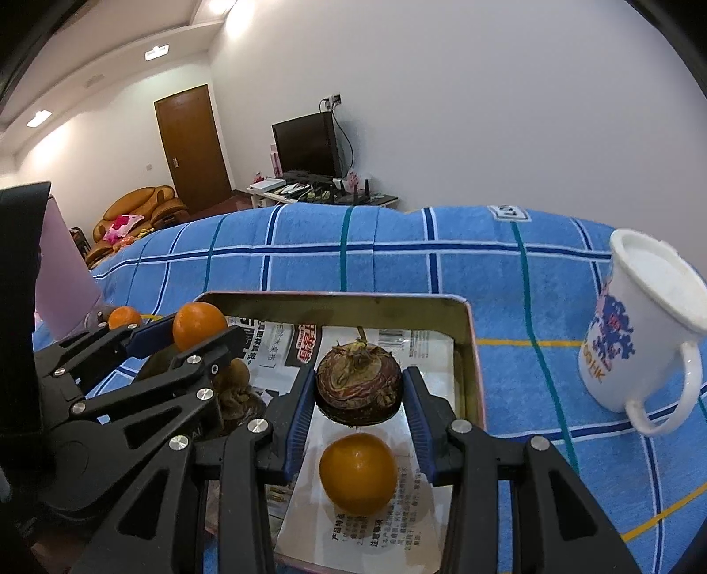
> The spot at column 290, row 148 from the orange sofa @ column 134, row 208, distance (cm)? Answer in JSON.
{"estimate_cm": 257.8}
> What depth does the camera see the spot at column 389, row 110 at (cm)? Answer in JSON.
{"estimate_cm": 115.4}
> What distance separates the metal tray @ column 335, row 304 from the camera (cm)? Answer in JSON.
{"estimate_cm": 18.0}
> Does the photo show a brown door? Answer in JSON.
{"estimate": true}
